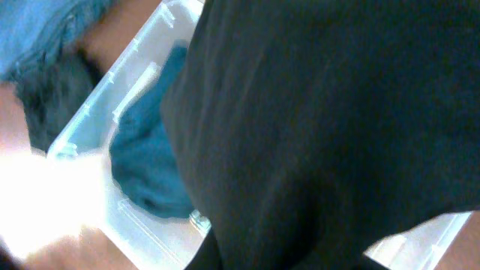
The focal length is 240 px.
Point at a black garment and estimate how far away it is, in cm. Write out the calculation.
Pixel: (55, 87)
Edges: (27, 123), (80, 53)
Span in pixels = sqrt((80 - 27)^2 + (123 - 53)^2) = 88 px
Real span ≈ 16.4 cm
Depth = focal length * real span / span in pixels = 240 * 16.4 / 88 = 44.7 cm
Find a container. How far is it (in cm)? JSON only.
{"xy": [159, 242], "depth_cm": 36.9}
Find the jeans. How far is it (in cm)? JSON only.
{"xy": [43, 23], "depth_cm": 45.3}
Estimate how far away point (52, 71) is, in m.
0.444
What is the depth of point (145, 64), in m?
0.333
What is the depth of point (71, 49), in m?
0.494
